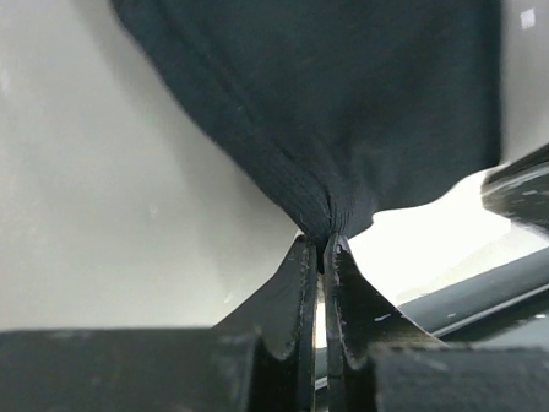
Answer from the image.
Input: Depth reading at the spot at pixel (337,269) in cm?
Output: 11.2 cm
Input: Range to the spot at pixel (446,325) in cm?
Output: 24.7 cm
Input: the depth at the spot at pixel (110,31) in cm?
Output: 15.3 cm
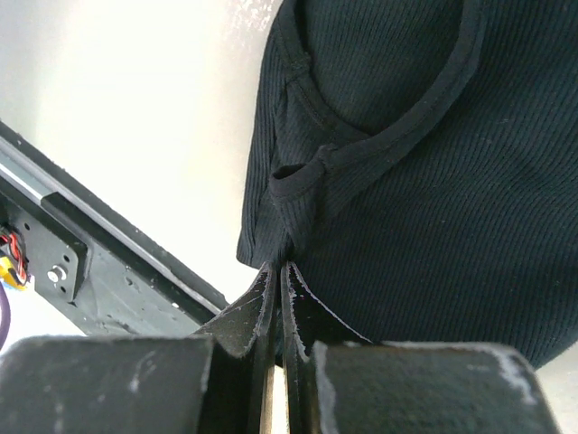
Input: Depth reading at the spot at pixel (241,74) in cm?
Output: 15.1 cm
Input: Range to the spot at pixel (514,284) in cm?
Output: 13.5 cm
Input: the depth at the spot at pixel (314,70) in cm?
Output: 13.5 cm
